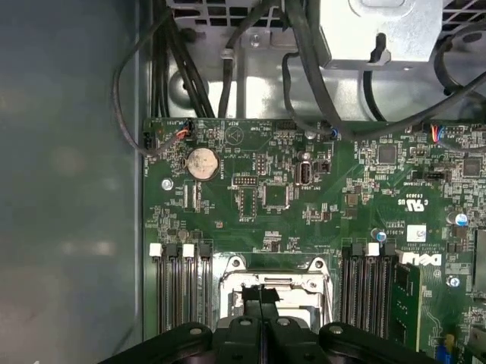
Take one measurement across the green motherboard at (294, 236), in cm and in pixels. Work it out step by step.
True size ≈ 23.0 cm
Edge pixels: (144, 231), (476, 244)
Size in pixels = √((476 - 144)² + (244 - 231)²) = 332 px
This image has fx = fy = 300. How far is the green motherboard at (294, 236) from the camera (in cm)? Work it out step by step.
Depth = focal length × true size / size in pixels = 300 × 23.0 / 332 = 20.8 cm
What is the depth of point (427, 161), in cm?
20.4
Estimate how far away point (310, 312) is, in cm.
20.2
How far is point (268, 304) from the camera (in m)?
0.14
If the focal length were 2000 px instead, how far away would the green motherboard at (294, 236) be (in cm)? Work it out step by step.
Depth = focal length × true size / size in pixels = 2000 × 23.0 / 332 = 138.6 cm
